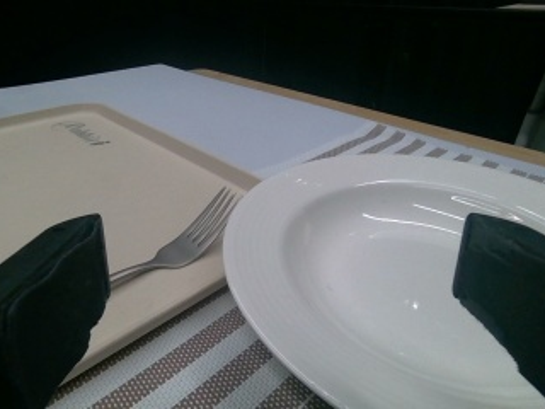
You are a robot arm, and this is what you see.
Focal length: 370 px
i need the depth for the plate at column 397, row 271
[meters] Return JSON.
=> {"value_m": 0.210}
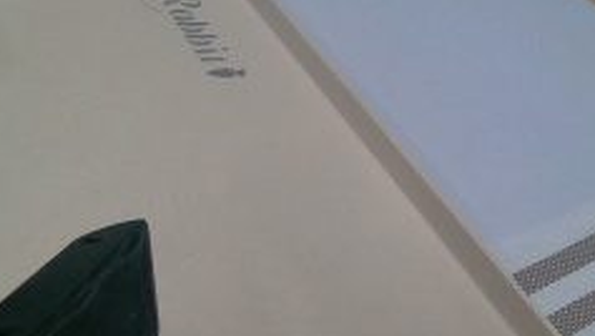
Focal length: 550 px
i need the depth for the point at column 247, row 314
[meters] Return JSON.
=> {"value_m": 0.209}
